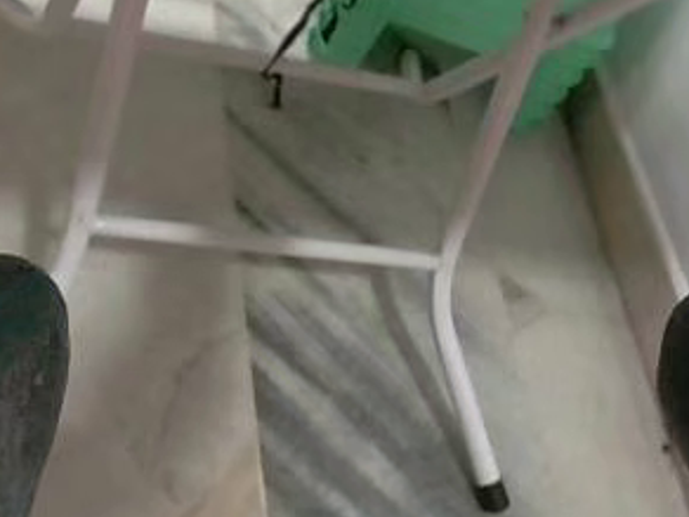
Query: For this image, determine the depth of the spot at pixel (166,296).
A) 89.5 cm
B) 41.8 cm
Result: A
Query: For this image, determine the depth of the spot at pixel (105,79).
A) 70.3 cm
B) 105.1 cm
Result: A
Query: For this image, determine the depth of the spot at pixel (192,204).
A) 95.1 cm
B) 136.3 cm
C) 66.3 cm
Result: A
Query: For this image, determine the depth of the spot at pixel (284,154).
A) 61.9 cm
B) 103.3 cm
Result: B
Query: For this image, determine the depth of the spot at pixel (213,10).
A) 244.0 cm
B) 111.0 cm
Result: B
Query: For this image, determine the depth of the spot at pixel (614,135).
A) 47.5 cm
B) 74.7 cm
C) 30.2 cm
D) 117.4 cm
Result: D
